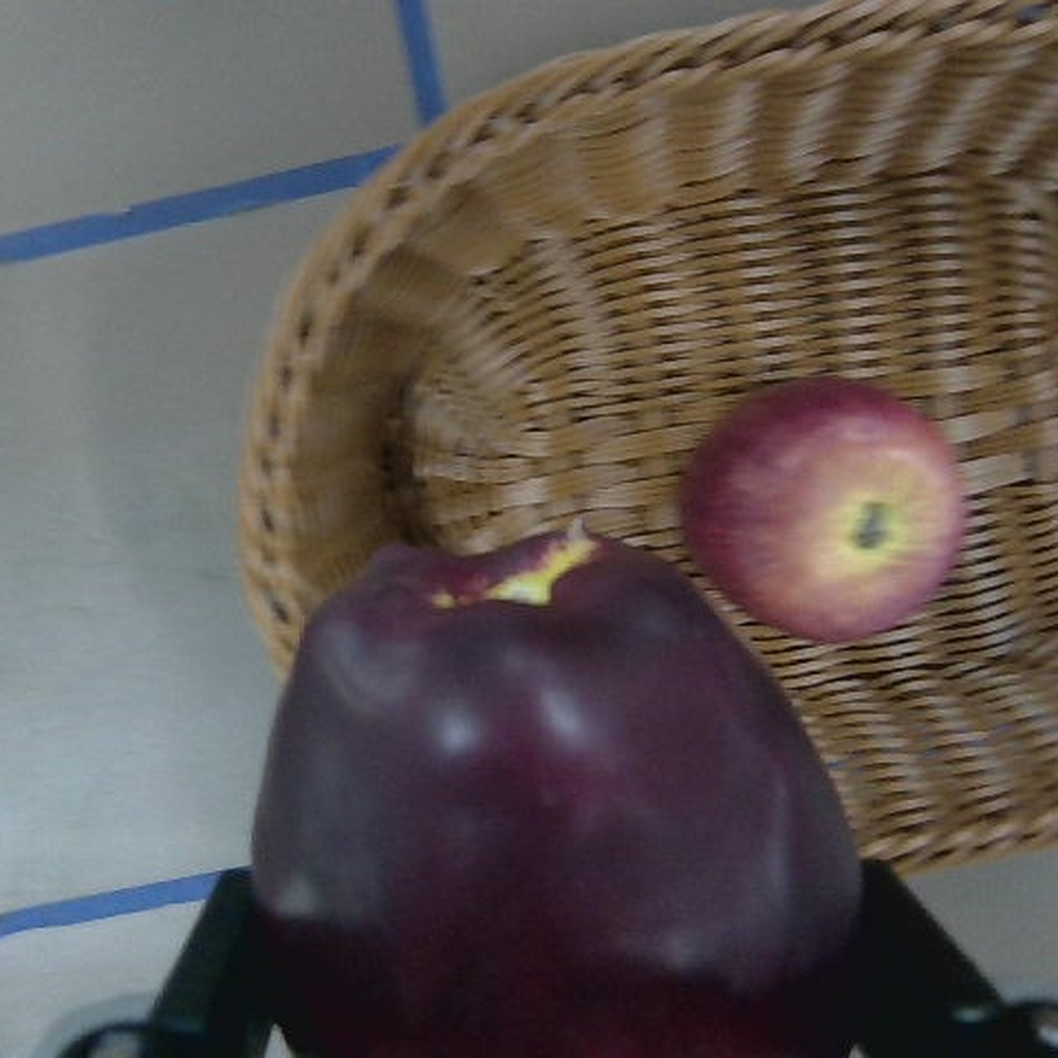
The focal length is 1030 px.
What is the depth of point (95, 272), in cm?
34.3
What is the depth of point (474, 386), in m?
0.34
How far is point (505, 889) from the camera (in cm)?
11.7
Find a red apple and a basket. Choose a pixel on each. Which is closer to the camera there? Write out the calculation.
Red apple: at (823, 505), depth ≈ 27.8 cm
Basket: at (904, 197), depth ≈ 33.0 cm
Comparison: 27.8 < 33.0
Closer to the camera: red apple
